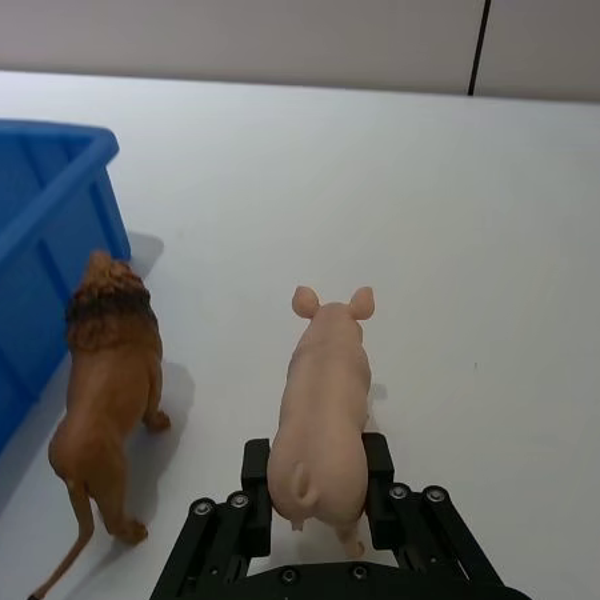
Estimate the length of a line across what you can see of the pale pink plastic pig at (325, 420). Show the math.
Real span ≈ 2.7 cm
Endpoints: (278, 418), (366, 422)
Apparent span = √((366 − 278)² + (422 − 418)²) = 88 px
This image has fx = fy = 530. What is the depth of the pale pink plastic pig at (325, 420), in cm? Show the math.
Distance = focal length × real span ÷ apparent span = 530 × 2.7 ÷ 88 = 16.3 cm
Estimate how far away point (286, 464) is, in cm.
15.2
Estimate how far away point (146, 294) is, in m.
0.197
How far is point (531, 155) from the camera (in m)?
0.365
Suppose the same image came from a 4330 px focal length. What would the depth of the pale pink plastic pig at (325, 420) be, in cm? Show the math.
Distance = focal length × real span ÷ apparent span = 4330 × 2.7 ÷ 88 = 132.9 cm
